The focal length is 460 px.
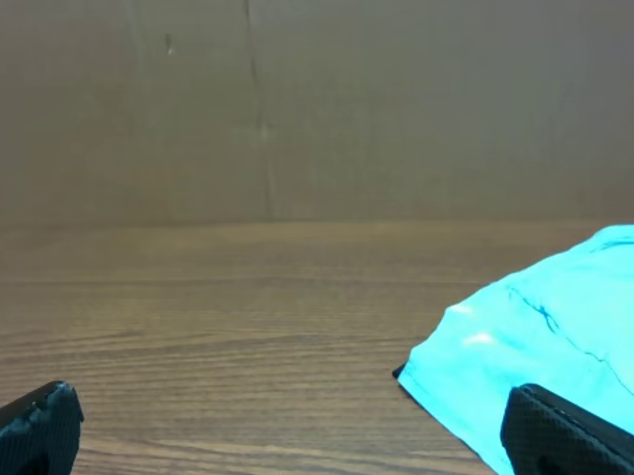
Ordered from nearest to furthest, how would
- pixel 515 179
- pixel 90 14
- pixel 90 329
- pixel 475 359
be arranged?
pixel 475 359
pixel 90 329
pixel 90 14
pixel 515 179

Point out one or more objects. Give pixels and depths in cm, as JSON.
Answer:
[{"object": "T-shirt", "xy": [606, 326], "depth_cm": 37.0}, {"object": "plain brown wall", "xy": [266, 103], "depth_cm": 56.7}]

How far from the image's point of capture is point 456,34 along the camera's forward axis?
524 mm

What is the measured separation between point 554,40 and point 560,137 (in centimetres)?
11.4

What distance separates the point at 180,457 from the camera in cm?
29.5

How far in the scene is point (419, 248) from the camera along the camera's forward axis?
1.798 ft

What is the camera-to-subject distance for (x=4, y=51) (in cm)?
54.9

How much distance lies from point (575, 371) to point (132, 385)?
0.332m

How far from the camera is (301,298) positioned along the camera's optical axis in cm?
46.0

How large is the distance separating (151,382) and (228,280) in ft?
0.535

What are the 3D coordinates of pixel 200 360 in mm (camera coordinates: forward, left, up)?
(381, 99, -104)

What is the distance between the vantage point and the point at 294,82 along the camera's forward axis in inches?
21.81

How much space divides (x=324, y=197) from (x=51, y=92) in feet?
1.253

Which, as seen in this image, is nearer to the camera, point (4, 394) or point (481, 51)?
point (4, 394)

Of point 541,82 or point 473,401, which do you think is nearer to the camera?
point 473,401

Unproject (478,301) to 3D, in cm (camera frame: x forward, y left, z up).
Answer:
(43.2, -14.9, -6.0)

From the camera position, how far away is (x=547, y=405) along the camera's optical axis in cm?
8.3

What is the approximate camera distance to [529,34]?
521 millimetres
